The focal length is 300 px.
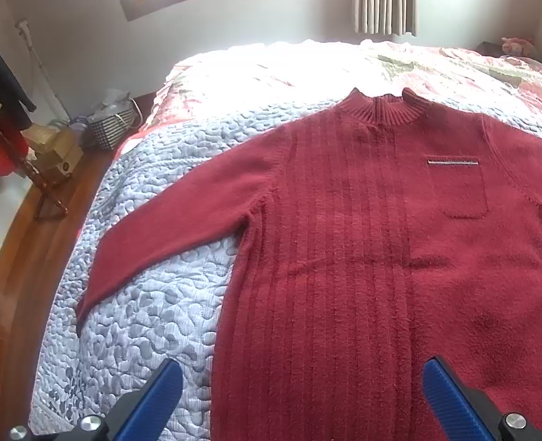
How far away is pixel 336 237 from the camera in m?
0.40

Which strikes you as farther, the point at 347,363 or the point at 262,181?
the point at 262,181

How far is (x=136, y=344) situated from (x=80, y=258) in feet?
1.29

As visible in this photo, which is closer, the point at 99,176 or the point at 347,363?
the point at 347,363

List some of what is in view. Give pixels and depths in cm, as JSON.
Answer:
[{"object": "grey quilted bedspread", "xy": [142, 302], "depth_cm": 39.6}, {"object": "dark red knit sweater", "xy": [381, 293], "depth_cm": 33.6}, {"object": "basket", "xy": [108, 124], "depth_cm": 196.5}]

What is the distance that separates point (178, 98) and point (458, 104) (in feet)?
3.56

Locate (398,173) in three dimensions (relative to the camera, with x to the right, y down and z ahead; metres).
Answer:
(0.193, -0.078, 0.425)

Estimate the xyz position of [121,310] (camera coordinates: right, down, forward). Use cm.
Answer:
(-23.5, 12.9, 40.3)

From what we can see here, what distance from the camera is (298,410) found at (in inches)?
11.01

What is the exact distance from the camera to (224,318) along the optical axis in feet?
1.17

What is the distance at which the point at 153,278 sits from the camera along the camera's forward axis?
16.33 inches

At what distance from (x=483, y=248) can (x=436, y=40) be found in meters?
1.88

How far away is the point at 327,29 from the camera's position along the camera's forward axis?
1629mm

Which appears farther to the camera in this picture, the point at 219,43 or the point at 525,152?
the point at 219,43

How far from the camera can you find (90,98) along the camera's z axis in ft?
6.72

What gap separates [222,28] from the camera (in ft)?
5.53

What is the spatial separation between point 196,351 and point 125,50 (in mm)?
2287

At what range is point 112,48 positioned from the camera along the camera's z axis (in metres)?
1.74
